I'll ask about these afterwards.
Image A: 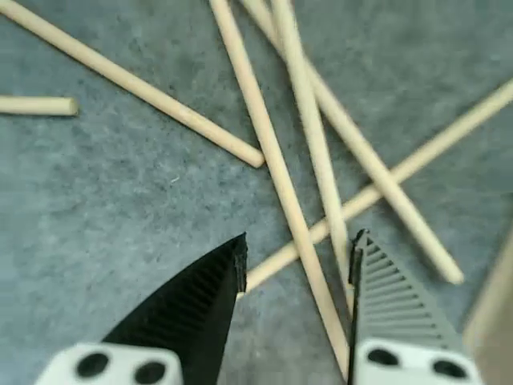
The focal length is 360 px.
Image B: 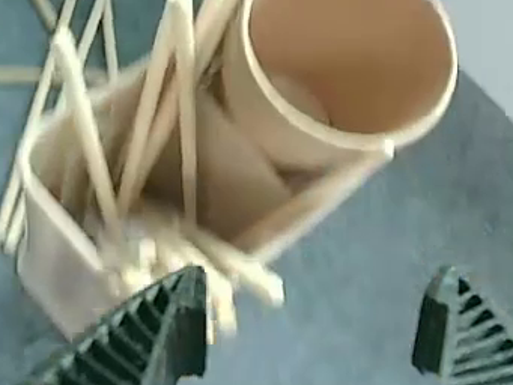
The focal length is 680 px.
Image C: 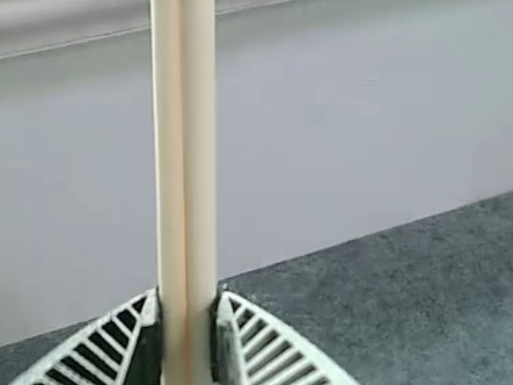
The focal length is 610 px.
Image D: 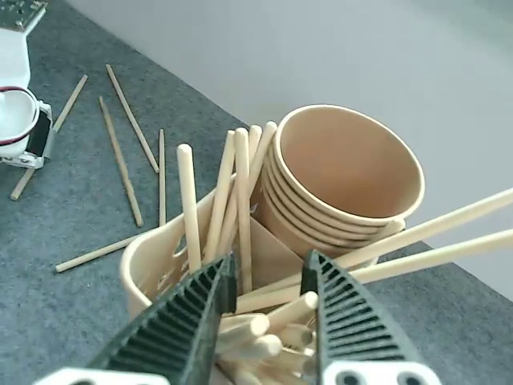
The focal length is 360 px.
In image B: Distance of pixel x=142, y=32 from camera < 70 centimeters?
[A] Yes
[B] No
A
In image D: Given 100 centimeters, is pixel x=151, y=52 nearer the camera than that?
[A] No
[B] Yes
B
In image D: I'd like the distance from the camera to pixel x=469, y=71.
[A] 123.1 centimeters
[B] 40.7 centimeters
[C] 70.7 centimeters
B
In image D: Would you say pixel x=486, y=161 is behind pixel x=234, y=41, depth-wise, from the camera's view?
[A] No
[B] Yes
A
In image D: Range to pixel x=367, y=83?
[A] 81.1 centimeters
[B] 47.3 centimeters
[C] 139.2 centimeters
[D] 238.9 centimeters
B
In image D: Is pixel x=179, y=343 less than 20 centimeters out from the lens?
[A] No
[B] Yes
B
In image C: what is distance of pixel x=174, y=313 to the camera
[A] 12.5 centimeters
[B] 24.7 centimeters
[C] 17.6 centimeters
A
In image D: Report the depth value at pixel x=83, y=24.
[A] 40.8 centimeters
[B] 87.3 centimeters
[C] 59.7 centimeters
C
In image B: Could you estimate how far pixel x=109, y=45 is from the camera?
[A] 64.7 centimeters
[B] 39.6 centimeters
B
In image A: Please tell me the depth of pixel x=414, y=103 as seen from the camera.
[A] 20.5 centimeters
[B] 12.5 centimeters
B
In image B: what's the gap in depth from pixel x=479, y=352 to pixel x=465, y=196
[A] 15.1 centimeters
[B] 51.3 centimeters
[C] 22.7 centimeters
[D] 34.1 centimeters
D
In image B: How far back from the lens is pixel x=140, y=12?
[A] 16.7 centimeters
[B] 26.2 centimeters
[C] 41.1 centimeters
C
